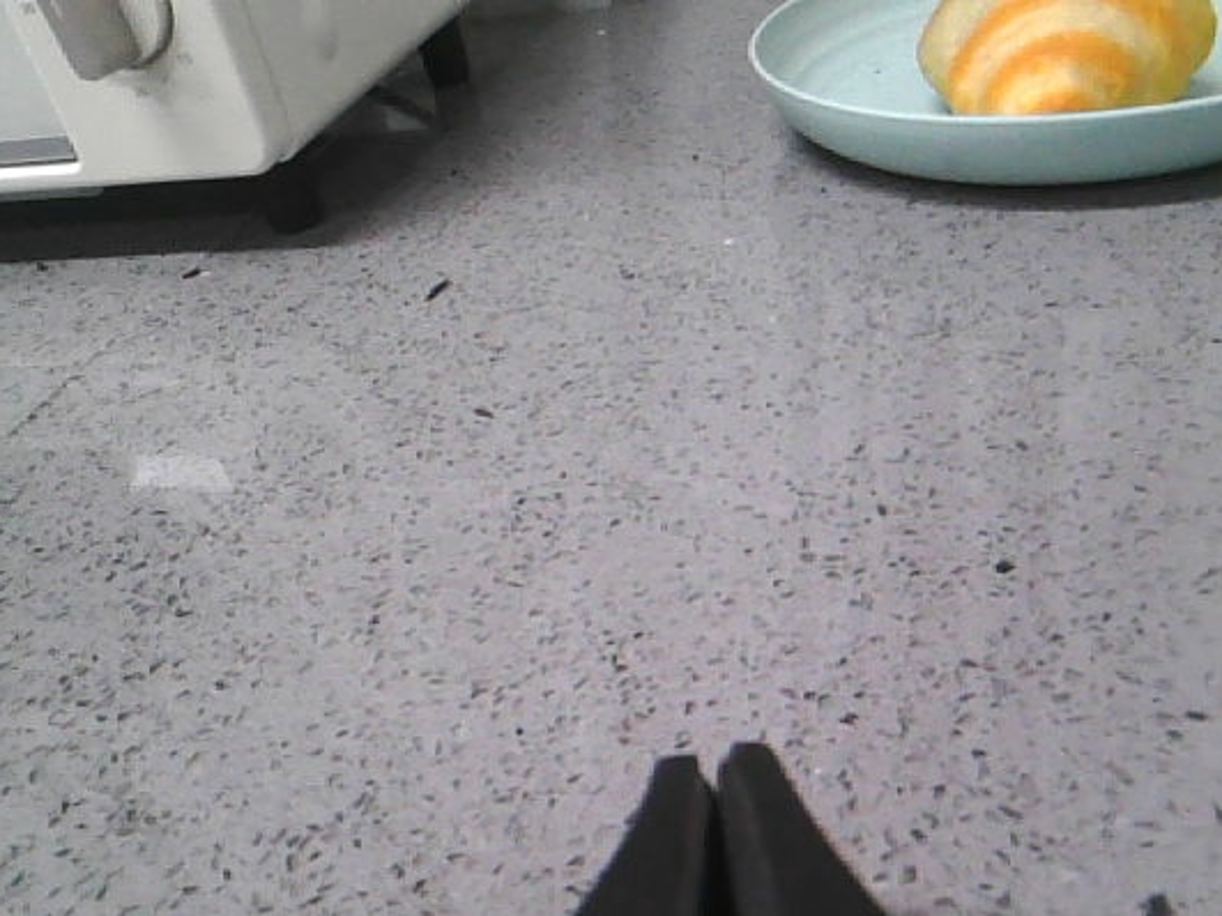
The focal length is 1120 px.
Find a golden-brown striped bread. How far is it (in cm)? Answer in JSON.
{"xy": [1071, 51], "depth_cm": 30.3}
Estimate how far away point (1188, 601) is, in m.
0.19
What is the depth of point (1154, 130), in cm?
28.5
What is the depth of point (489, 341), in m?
0.29
